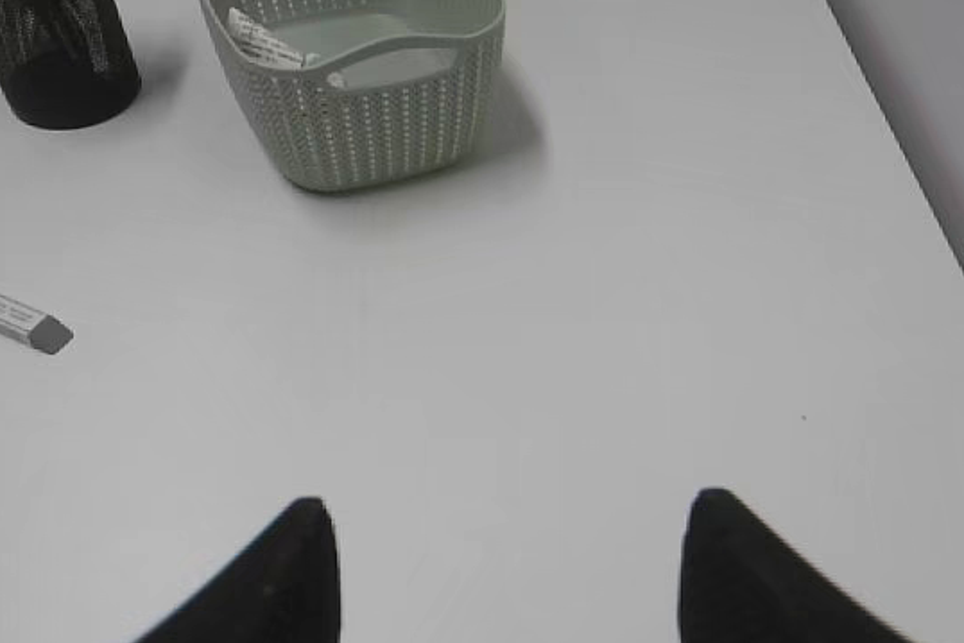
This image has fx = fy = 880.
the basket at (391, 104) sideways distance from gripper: Left: 5.7 centimeters.
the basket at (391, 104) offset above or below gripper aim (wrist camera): Up: 1.4 centimeters.
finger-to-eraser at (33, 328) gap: 38.0 centimeters.
